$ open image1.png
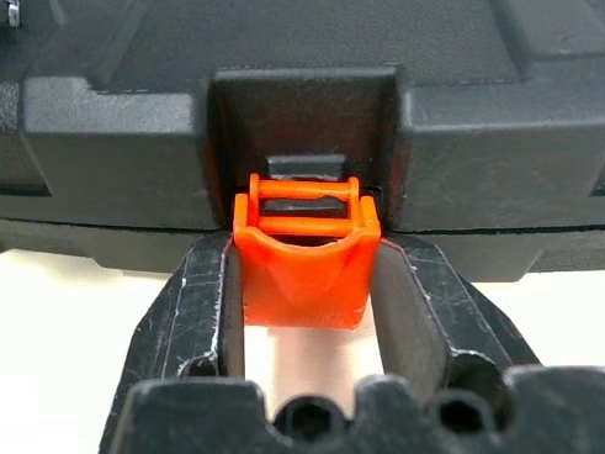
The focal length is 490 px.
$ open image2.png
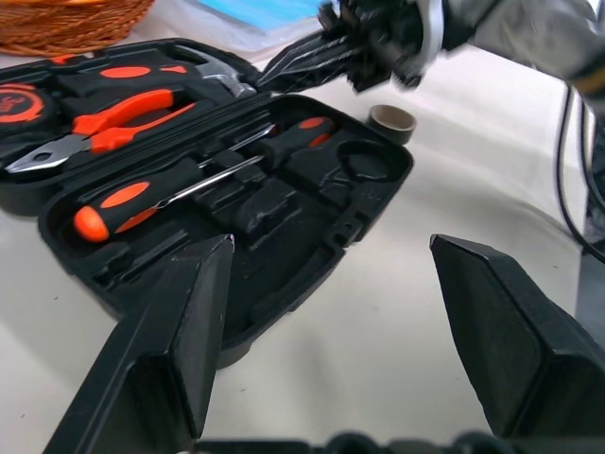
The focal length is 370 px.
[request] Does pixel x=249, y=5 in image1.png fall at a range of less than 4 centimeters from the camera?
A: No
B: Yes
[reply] A
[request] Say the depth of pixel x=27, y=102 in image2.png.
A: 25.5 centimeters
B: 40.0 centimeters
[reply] A
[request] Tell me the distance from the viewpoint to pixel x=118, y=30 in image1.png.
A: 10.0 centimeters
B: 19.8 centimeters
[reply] A
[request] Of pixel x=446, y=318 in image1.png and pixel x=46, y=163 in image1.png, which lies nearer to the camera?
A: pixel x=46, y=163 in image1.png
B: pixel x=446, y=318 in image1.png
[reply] B
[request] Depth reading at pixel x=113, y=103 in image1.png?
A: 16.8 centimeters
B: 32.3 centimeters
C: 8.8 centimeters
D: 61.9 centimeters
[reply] C
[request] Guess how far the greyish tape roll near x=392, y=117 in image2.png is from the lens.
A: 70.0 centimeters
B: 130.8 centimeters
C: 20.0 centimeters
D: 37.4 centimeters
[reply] D
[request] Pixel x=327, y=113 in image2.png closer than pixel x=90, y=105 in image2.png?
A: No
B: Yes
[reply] A
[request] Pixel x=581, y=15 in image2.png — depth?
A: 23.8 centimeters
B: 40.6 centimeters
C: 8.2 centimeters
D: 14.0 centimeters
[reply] A
